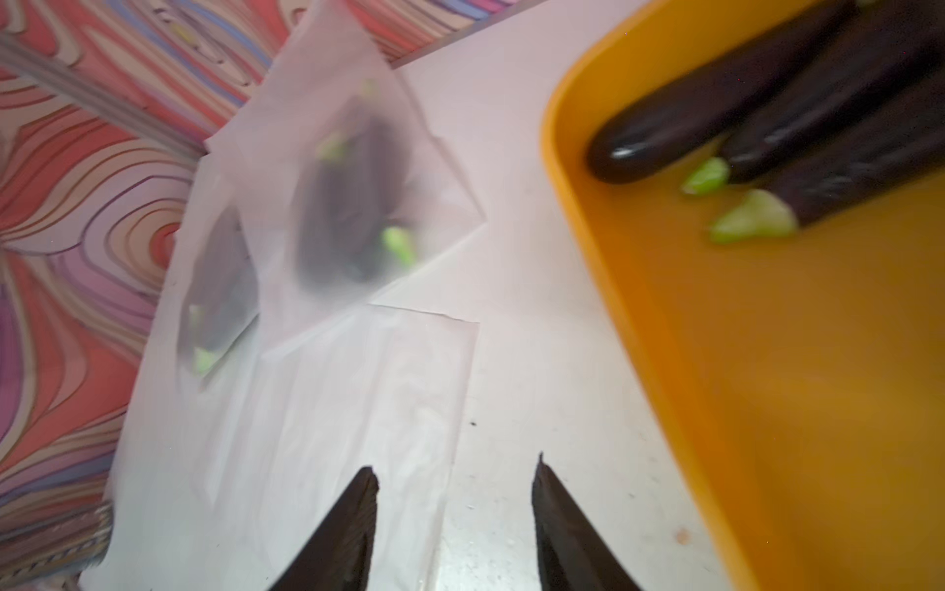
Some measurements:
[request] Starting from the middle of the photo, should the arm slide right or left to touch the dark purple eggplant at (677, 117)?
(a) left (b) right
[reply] b
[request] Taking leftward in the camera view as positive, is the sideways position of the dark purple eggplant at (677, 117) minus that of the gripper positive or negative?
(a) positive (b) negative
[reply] b
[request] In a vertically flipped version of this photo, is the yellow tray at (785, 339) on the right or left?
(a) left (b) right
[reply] b
